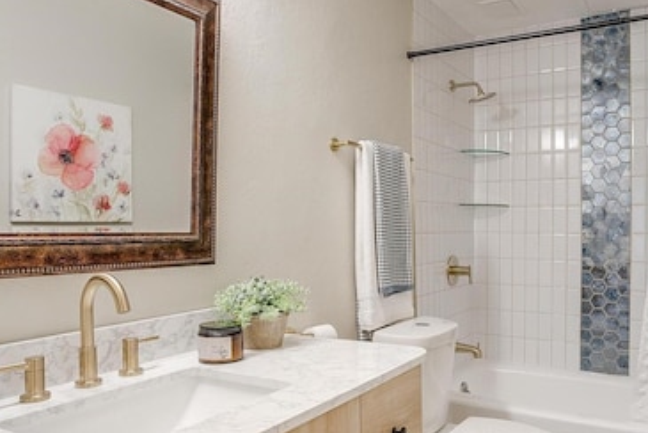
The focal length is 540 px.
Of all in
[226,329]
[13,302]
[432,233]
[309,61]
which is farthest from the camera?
[432,233]

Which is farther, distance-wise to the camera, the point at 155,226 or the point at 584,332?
the point at 584,332

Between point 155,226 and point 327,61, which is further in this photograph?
point 327,61

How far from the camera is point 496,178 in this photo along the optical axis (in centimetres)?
321

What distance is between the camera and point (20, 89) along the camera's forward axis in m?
1.14

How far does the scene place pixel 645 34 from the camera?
277 centimetres

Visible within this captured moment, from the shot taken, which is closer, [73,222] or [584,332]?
[73,222]

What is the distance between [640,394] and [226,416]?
190 centimetres

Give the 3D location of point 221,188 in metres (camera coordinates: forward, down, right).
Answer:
(1.59, -0.08, -0.29)

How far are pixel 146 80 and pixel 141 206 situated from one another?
32cm

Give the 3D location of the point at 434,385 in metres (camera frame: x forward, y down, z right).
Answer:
(1.97, 0.64, 0.42)

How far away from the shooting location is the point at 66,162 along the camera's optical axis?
122 centimetres

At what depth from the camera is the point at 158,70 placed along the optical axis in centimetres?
142

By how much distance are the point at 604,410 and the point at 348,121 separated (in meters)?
1.95

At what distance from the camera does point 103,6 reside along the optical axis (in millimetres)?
1303

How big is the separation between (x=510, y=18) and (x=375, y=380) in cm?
253

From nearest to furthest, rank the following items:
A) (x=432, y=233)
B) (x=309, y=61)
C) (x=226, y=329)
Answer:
(x=226, y=329), (x=309, y=61), (x=432, y=233)

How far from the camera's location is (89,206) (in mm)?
1259

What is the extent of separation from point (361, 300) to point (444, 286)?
0.92 m

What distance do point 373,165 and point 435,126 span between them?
881 mm

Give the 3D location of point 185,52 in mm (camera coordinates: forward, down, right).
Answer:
(1484, -437, -363)

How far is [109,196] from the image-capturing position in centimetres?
130

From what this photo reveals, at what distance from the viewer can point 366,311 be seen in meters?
2.03
